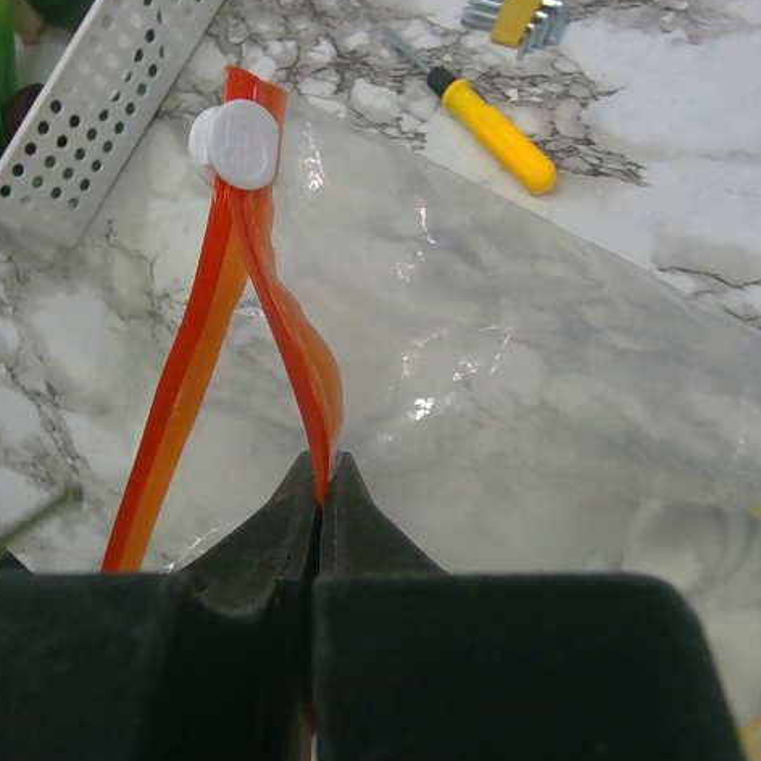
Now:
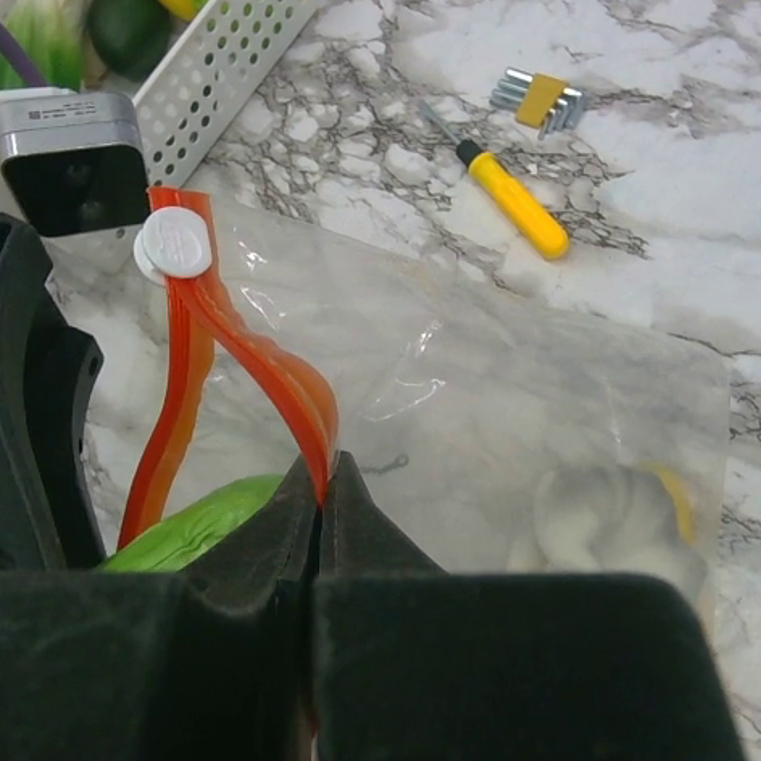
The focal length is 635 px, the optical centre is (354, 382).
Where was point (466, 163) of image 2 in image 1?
[439, 94]
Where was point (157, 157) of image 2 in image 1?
[103, 115]
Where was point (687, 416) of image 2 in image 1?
[696, 358]
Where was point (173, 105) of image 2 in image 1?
[113, 55]
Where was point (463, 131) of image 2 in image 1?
[434, 58]
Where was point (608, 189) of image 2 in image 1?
[598, 110]
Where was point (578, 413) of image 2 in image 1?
[576, 362]
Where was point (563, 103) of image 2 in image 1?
[543, 16]
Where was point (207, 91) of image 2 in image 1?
[150, 36]
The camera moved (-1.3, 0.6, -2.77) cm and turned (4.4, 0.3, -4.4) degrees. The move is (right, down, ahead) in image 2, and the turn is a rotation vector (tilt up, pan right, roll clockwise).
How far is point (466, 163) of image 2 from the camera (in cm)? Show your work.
Same point in image 1: (439, 94)
Lens distortion: small
Without the rotation = (439, 94) rotated by (-4.4, -0.3, 4.4) degrees = (452, 158)
Shift in x = 452 - 466 = -14 px
Pixels from centre = 452 - 354 = 98 px
Depth = (focal length * move right - pixels from centre * move ahead) / shift = (635 * (-1.3) - 98 * (-2.77)) / (-14) = (-825.5 - (-271.46)) / (-14) = -554.04 / (-14) = 39.6 cm
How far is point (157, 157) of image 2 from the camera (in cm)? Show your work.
Same point in image 1: (103, 115)
Lens distortion: small
Without the rotation = (103, 115) rotated by (-4.4, -0.3, 4.4) degrees = (125, 152)
Shift in x = 125 - 157 = -32 px
Pixels from centre = 125 - 354 = -229 px
Depth = (focal length * move right - pixels from centre * move ahead) / shift = (635 * (-1.3) - (-229) * (-2.77)) / (-32) = (-825.5 - 634.33) / (-32) = -1459.83 / (-32) = 45.6 cm
